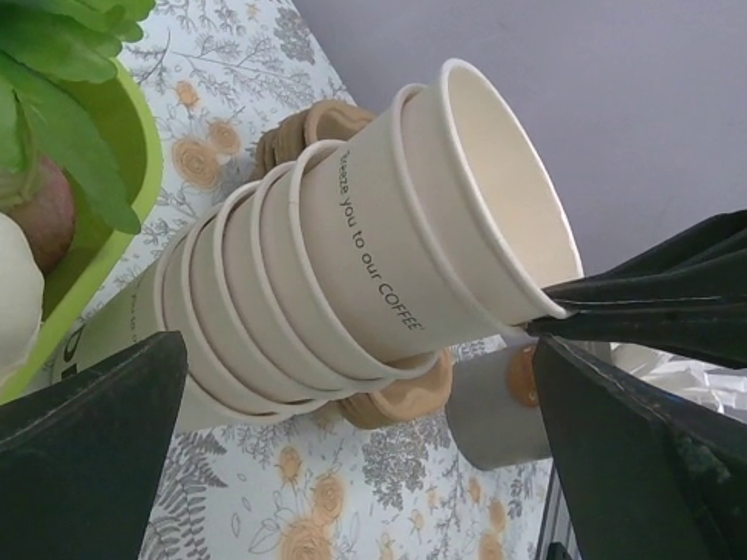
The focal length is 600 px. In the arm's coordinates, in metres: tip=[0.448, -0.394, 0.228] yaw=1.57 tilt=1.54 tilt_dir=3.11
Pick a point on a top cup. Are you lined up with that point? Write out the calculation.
Top cup: pixel (528, 246)
Going straight down, the gripper lands at: (8, 500)
Error right in the image ~ 0.068 m
Error up in the image ~ 0.065 m
Image right, in the arm's axes = (cos(yaw), sin(yaw)) = (cos(1.57), sin(1.57)) = (0.001, 1.000)
Image up, in the arm's axes = (-sin(yaw), cos(yaw)) = (-1.000, 0.001)
Move = error right * image right + error up * image up = 0.068 * (0.001, 1.000) + 0.065 * (-1.000, 0.001) = (-0.065, 0.068) m
Goal = tip + move = (0.448, -0.394) + (-0.065, 0.068) = (0.383, -0.326) m
Distance to move = sqrt((-0.065)**2 + 0.068**2) = 0.094 m
Lined up (within 0.02 m)? 0.094 >= 0.02, so no
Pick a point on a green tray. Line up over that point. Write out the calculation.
Green tray: pixel (117, 105)
Going straight down, the gripper lands at: (8, 500)
Error right in the image ~ -0.041 m (measured parallel to the ground, though from here the point appears right of the landing spot)
Error up in the image ~ 0.159 m
Image right, in the arm's axes = (cos(yaw), sin(yaw)) = (cos(1.57), sin(1.57)) = (0.001, 1.000)
Image up, in the arm's axes = (-sin(yaw), cos(yaw)) = (-1.000, 0.001)
Move = error right * image right + error up * image up = -0.041 * (0.001, 1.000) + 0.159 * (-1.000, 0.001) = (-0.159, -0.041) m
Goal = tip + move = (0.448, -0.394) + (-0.159, -0.041) = (0.289, -0.435) m
Distance to move = sqrt((-0.159)**2 + (-0.041)**2) = 0.164 m
Lined up to begin with (within 0.02 m)? 0.164 >= 0.02, so no
